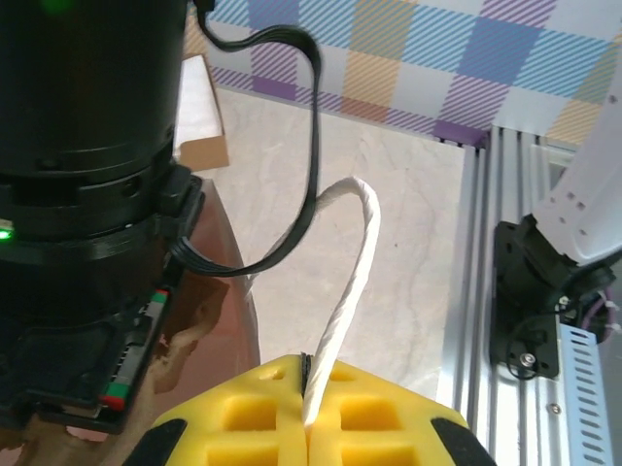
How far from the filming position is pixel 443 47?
1.885ft

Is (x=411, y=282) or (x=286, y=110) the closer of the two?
(x=411, y=282)

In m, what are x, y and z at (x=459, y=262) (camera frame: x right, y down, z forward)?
(0.198, 0.037, 0.490)

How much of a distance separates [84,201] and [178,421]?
0.168ft

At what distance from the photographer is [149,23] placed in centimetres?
6.6

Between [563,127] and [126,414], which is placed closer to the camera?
[126,414]

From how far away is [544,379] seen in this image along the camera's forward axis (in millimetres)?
406

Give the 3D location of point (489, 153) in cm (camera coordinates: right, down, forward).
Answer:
(29.6, -13.0, 61.2)

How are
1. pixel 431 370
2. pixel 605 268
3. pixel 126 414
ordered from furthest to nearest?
1. pixel 431 370
2. pixel 605 268
3. pixel 126 414

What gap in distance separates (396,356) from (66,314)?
36.5cm

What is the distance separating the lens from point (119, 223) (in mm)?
93

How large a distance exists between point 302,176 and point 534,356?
0.364 metres

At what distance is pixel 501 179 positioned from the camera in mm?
575

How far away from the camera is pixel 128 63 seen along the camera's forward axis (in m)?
0.068

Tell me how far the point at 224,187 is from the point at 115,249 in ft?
1.480

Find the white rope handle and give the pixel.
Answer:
[364, 255]

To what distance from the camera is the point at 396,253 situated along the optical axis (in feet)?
1.602

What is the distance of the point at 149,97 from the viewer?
7.7 centimetres
